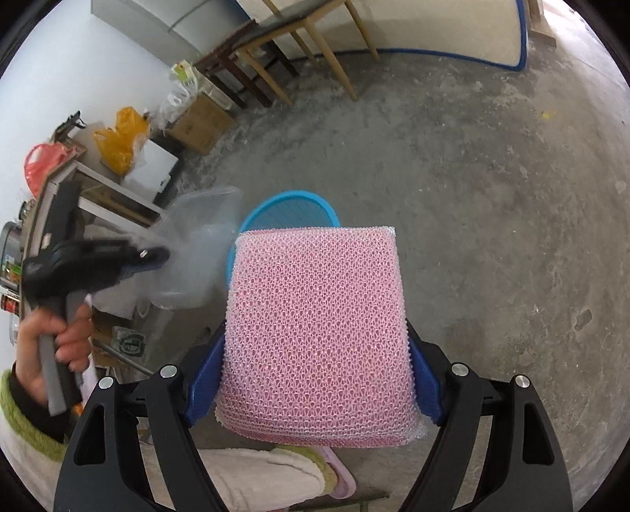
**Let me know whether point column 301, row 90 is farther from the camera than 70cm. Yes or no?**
Yes.

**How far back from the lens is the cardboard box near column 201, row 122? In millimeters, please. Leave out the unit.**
1107

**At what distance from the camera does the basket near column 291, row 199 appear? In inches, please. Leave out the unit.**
18

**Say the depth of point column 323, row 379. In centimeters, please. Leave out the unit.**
8

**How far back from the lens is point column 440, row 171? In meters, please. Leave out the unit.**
0.53

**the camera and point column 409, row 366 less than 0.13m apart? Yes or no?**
Yes.

